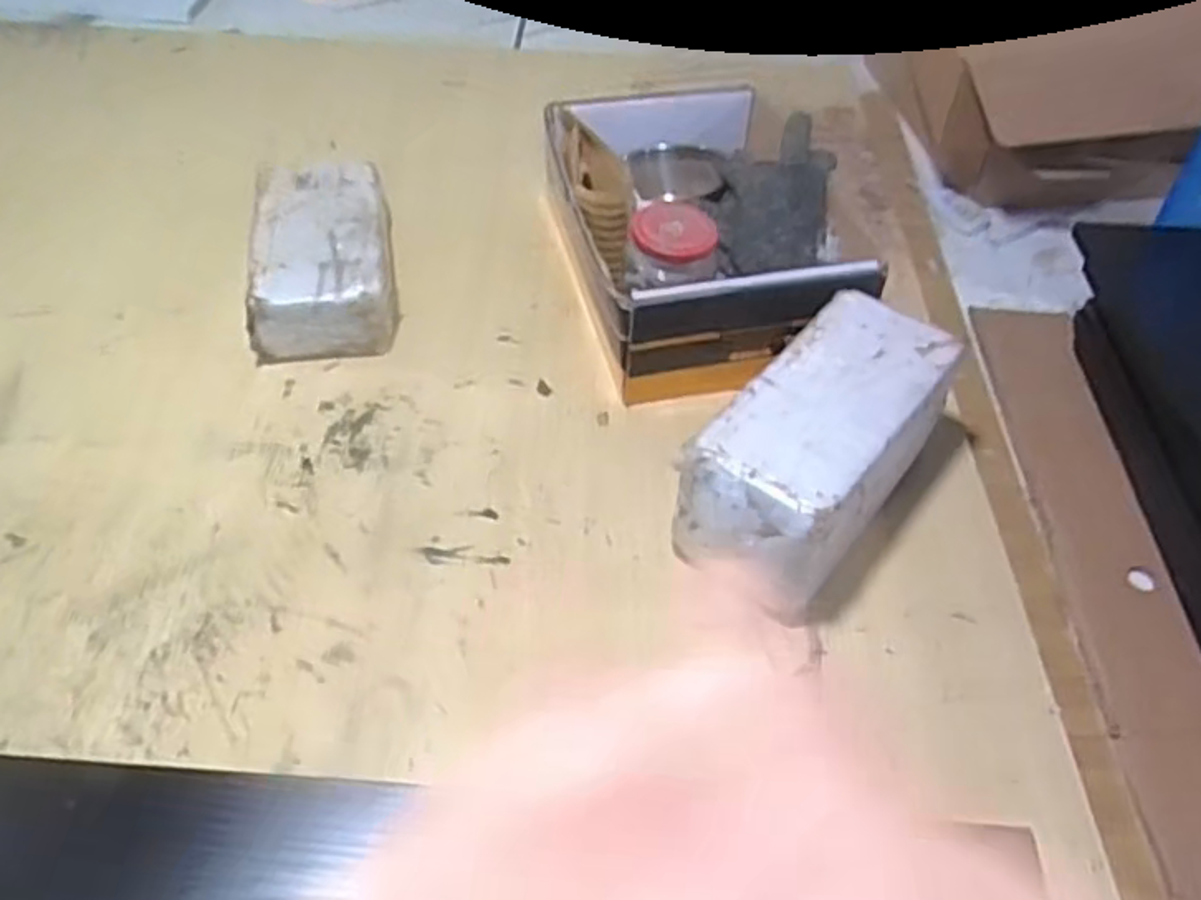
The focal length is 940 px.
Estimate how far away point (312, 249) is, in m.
0.769
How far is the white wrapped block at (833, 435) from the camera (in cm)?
64.8
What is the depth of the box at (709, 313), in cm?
81.4
